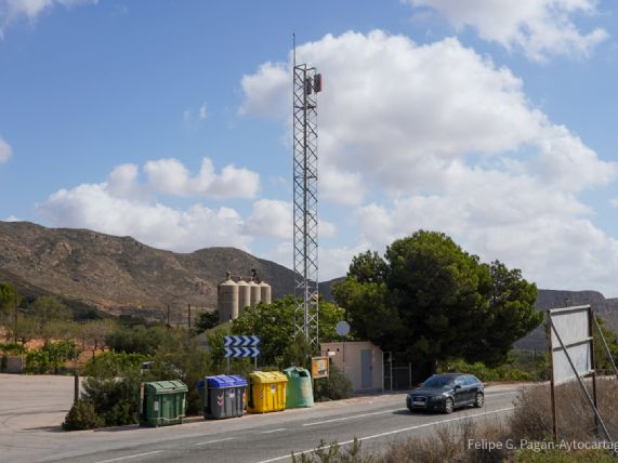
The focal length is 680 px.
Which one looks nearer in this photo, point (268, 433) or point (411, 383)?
point (268, 433)

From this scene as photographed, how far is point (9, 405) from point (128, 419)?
38.2 feet

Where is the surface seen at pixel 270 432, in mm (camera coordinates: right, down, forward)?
(-1057, 5453, 18582)

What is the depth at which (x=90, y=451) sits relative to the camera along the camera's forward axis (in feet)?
52.4

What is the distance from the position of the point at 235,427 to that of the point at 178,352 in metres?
4.69

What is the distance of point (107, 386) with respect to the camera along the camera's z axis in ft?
71.0

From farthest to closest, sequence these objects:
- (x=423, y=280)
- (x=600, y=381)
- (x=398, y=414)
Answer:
(x=423, y=280), (x=398, y=414), (x=600, y=381)

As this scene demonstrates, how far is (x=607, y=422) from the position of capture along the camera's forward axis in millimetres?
11558

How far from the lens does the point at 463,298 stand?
36.3m

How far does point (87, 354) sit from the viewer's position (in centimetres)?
7009

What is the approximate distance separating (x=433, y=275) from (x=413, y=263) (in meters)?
1.26

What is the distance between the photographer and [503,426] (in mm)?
13367

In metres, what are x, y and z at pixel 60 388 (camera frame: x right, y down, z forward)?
(-14.91, 9.44, 41.06)

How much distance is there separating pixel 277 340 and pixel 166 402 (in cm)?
1661

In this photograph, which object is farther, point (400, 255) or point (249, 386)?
point (400, 255)

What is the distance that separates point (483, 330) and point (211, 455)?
2535 centimetres

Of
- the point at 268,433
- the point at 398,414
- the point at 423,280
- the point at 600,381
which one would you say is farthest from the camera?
the point at 423,280

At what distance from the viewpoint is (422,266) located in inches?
1443

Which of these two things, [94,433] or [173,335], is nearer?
[94,433]

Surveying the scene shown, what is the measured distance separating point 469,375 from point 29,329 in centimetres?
6238

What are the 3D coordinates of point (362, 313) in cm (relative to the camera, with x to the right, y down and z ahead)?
(277, 427, 3574)

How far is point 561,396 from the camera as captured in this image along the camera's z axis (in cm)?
1252

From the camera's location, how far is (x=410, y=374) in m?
36.8
